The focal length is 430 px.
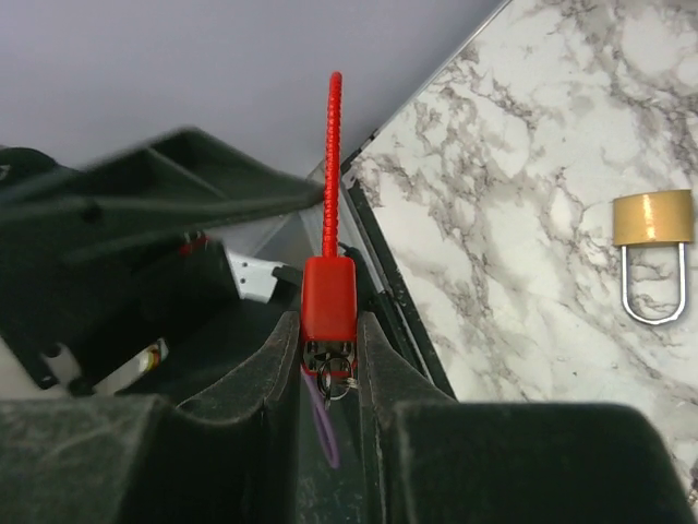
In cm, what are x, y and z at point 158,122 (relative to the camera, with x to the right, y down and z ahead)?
(-26.8, -19.6, 58.9)

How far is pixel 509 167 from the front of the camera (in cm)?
48.4

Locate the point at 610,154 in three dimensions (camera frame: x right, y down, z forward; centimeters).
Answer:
(25.1, -10.7, 41.2)

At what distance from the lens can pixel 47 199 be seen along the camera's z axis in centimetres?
14.9

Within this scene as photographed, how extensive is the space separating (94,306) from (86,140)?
1.658 feet

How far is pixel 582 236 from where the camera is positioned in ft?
1.347

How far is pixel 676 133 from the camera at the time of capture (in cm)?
37.8

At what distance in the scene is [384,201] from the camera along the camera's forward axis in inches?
23.89

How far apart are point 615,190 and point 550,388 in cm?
19.5

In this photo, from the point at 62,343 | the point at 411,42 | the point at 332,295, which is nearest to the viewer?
the point at 332,295

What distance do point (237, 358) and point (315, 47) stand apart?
505 millimetres

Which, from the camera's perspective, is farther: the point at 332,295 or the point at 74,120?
the point at 74,120

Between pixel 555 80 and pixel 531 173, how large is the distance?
11.1cm

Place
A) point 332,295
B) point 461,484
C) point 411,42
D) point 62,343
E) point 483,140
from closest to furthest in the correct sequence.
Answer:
point 461,484 < point 332,295 < point 62,343 < point 483,140 < point 411,42

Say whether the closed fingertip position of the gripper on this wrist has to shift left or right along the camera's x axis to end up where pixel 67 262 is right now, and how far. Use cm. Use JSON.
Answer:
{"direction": "left", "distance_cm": 9.6}

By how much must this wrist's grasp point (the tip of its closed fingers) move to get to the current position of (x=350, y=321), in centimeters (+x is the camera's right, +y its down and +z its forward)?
(0.6, -0.2, -1.8)

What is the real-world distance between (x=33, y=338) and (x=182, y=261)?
68 mm

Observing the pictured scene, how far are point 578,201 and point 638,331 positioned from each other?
0.445 feet

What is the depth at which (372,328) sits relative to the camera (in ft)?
0.402

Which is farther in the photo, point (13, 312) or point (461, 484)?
point (13, 312)

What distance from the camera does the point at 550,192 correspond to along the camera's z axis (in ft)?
1.456

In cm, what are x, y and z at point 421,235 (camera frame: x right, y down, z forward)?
(8.8, -3.7, 54.6)

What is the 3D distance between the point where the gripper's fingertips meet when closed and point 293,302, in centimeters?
31.1

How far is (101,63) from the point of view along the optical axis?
509 mm

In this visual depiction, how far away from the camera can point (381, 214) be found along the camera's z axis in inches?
23.84

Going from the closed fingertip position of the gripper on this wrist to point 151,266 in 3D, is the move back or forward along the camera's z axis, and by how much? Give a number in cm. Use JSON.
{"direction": "forward", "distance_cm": 4.8}

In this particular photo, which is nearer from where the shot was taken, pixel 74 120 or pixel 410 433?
pixel 410 433
